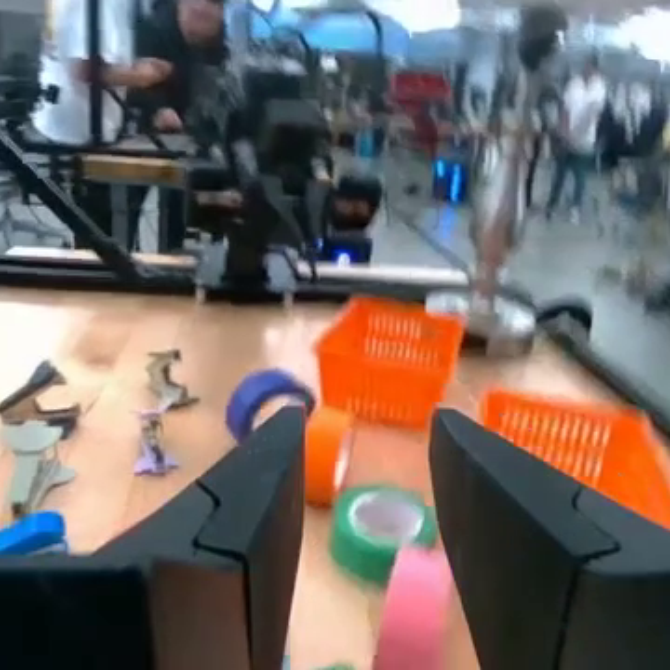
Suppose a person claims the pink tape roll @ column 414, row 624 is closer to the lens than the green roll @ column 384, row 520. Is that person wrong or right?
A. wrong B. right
B. right
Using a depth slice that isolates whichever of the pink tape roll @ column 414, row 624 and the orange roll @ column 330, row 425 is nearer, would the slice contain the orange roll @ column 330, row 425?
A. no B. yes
A. no
